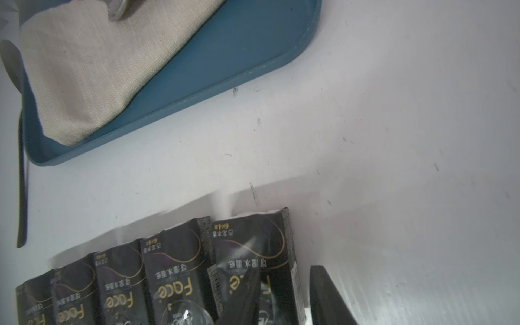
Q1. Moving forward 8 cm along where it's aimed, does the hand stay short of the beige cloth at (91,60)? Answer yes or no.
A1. yes

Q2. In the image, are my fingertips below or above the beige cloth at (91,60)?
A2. below

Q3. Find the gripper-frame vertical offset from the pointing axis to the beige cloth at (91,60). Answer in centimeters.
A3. 9.5 cm up

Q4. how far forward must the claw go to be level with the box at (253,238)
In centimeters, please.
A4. 1.2 cm

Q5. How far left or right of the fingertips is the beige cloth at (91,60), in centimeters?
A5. 16.3 cm left

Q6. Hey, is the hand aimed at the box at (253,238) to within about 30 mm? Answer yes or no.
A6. yes

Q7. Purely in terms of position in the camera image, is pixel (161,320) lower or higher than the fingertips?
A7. lower

